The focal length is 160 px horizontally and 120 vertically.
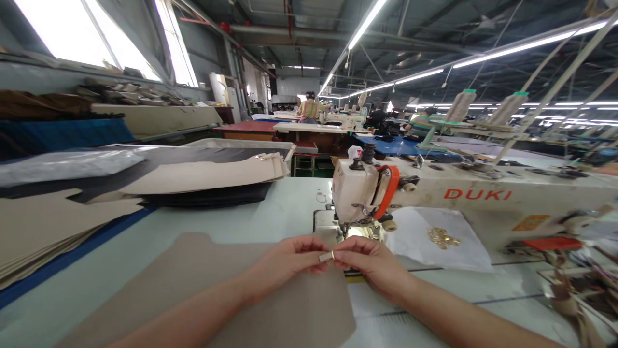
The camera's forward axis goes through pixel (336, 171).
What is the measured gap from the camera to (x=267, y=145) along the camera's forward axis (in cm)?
158.7

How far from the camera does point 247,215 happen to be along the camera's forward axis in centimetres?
36.9

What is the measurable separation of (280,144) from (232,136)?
55.5cm

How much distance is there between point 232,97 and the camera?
17.062 feet

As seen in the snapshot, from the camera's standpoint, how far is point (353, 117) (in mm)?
2007

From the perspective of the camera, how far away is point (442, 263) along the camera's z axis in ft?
0.880

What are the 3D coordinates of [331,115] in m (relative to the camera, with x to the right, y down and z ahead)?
(-0.063, -0.949, 2.001)

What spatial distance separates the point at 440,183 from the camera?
21.3 centimetres

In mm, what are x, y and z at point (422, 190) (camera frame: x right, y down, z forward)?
(119, 35, 215)

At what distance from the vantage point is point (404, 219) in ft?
1.281

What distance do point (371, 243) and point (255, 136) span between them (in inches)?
72.63

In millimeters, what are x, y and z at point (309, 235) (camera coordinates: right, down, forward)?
(-42, 135, 245)

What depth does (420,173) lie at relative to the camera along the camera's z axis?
0.213 metres

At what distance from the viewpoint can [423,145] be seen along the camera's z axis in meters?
1.433
